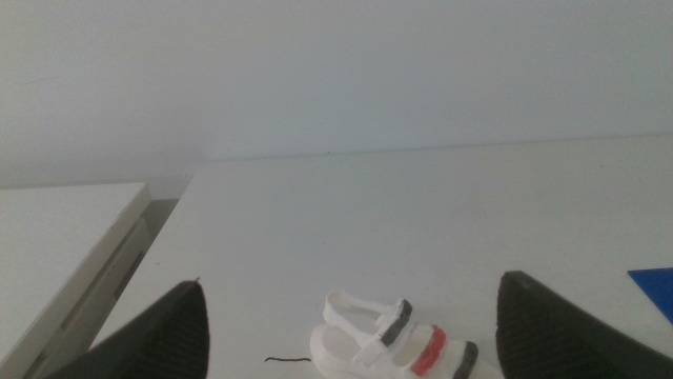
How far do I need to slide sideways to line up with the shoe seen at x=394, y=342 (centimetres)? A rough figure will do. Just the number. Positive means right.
3
